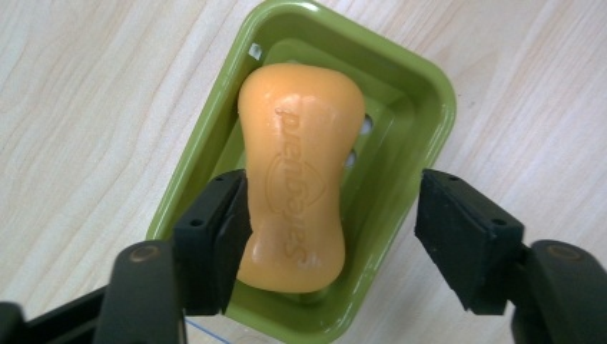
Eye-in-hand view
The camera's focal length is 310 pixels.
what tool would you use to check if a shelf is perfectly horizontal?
a spirit level
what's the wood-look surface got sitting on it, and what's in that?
a green dish with a bar of soap in it
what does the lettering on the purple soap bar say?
the bar is orange, it says safeguard
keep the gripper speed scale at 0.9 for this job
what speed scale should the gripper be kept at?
0.9
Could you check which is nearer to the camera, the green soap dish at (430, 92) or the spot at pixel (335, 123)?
The spot at pixel (335, 123) is in front.
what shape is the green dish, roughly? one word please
rectangular
